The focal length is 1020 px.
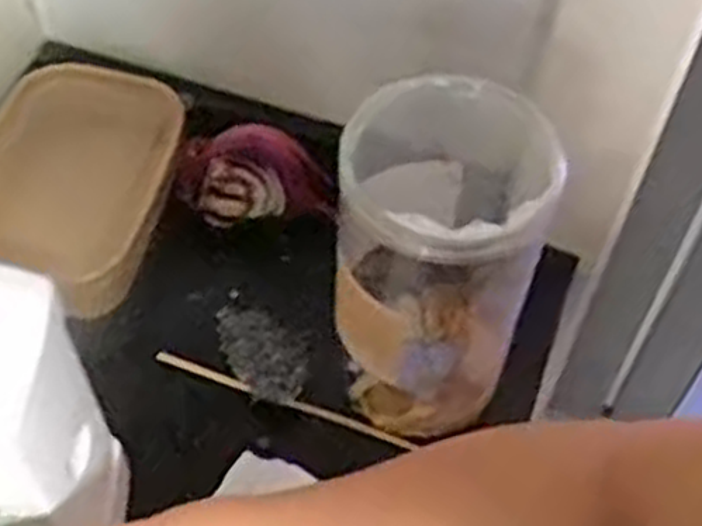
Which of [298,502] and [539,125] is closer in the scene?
[298,502]

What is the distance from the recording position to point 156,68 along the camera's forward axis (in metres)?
0.68

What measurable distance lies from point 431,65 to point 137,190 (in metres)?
0.20

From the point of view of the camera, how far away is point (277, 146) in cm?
63.6

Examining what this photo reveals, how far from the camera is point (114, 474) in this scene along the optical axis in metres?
0.52

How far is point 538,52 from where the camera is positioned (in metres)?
0.55

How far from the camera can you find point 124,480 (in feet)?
1.74

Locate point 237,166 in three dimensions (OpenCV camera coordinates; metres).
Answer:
(-0.071, -0.060, 0.631)

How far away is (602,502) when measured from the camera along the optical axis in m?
0.37

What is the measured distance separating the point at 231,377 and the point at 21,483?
0.673 feet

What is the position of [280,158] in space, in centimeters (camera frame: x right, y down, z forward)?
(-4.4, -6.5, 63.7)

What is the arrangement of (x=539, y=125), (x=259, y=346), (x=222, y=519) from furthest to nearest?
(x=259, y=346), (x=539, y=125), (x=222, y=519)

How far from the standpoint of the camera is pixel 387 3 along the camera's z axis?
0.58 metres

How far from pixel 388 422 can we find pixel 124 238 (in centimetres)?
19.9

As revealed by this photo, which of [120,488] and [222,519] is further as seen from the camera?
[120,488]

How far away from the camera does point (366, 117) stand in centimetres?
46.9

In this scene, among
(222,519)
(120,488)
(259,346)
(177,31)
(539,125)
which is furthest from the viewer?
(177,31)

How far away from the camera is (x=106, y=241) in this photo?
627mm

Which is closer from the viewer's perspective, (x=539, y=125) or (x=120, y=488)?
(x=539, y=125)

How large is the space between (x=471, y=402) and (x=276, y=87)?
23.8 centimetres

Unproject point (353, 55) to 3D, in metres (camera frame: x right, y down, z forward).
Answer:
(0.002, -0.124, 0.613)

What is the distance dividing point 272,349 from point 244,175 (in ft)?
0.38

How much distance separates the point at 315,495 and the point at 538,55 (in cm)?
27.9
